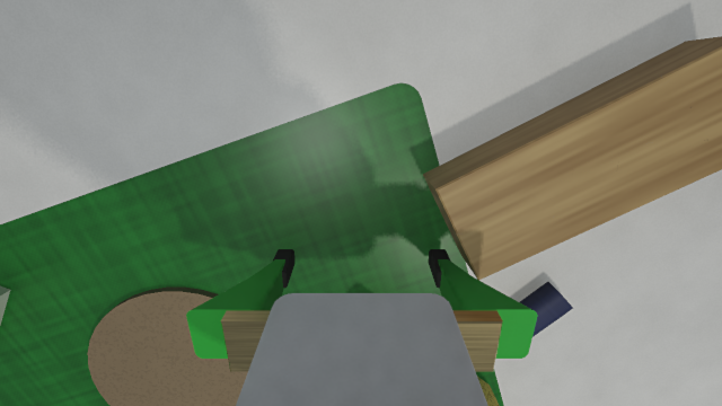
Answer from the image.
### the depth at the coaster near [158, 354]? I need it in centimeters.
18.1 cm

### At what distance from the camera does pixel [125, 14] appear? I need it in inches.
5.3 in

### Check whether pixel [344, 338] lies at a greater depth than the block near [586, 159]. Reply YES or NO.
NO

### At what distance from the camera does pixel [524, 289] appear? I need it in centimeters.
18.2 cm

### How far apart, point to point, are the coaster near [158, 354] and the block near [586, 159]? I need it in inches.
8.8 in

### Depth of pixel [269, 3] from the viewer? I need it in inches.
5.3 in

